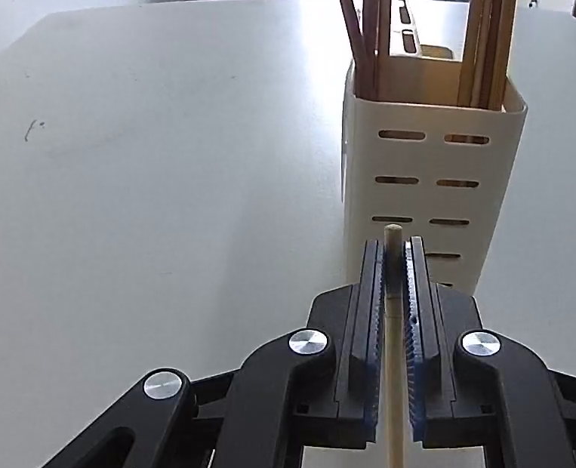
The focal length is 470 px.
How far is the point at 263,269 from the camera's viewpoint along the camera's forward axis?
338 mm

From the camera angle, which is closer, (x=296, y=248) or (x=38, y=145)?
(x=296, y=248)

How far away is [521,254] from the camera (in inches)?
13.09

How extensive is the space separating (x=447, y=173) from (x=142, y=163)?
32.7cm

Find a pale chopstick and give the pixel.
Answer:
(396, 437)

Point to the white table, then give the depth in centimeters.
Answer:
(83, 173), 42.6 centimeters

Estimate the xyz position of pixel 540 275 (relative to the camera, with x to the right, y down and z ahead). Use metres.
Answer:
(0.188, 0.038, 0.314)

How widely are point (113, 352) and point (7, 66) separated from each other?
59.6 centimetres

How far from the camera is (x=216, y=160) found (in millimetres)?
438

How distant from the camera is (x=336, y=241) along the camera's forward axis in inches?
14.05

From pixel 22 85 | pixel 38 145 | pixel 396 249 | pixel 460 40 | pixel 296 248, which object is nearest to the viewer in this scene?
pixel 396 249

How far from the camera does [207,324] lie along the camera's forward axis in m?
0.30

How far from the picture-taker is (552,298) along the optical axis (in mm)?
299

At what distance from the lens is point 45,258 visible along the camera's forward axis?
34.4 cm

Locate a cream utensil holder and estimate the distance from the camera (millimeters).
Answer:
(434, 180), 195 millimeters

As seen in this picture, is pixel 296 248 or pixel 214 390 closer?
pixel 214 390

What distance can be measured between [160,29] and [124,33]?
6.6 cm

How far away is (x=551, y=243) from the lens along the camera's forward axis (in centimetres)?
33.7

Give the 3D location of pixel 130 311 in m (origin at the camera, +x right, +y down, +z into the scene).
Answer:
(-0.111, 0.057, 0.312)

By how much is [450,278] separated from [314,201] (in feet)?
0.57
